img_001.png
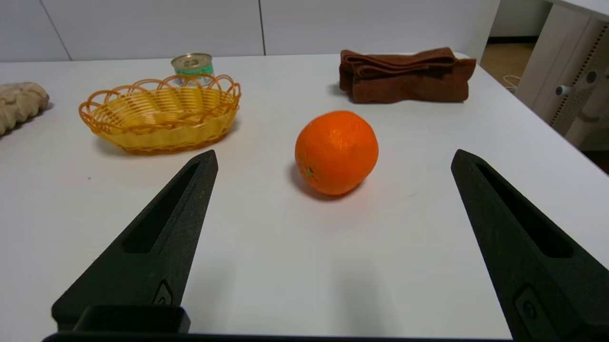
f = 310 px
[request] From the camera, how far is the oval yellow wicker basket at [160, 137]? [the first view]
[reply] Close to 34.1 centimeters.
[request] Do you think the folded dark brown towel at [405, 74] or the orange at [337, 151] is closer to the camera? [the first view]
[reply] the orange
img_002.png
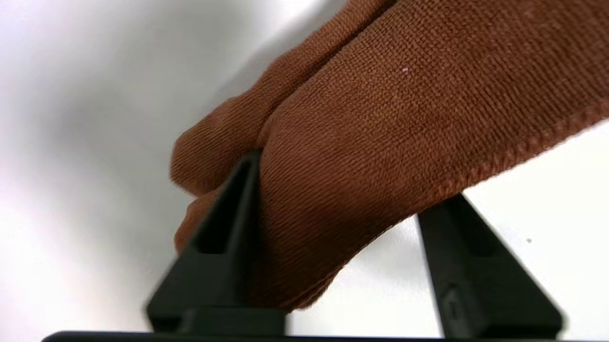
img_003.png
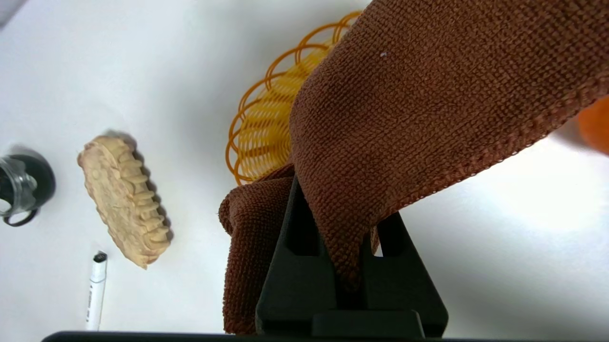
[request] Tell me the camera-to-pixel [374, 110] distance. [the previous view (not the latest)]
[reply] Roughly 9.9 centimeters from the viewpoint.
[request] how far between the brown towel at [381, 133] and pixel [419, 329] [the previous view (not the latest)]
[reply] Approximately 12.8 centimeters.
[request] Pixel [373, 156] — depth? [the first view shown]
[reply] It's about 27.1 centimeters away.
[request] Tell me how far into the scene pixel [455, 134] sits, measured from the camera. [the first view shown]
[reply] Roughly 37.9 centimeters from the viewpoint.
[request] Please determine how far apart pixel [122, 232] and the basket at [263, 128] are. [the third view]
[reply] About 21.2 centimeters apart.
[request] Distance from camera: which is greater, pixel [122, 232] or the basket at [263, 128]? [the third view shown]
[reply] pixel [122, 232]
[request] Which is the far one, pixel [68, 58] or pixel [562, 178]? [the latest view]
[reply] Pixel [68, 58] is further.
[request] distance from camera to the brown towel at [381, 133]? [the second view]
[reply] The camera is 9.8 centimeters from the brown towel at [381, 133].
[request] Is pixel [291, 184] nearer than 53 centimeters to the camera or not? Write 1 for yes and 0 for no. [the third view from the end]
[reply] 1
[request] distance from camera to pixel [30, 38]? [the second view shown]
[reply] Somewhere near 15.5 centimeters.
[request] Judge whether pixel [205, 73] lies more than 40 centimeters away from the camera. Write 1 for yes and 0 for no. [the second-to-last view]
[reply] 0
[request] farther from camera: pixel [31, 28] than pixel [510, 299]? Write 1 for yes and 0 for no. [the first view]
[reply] 1
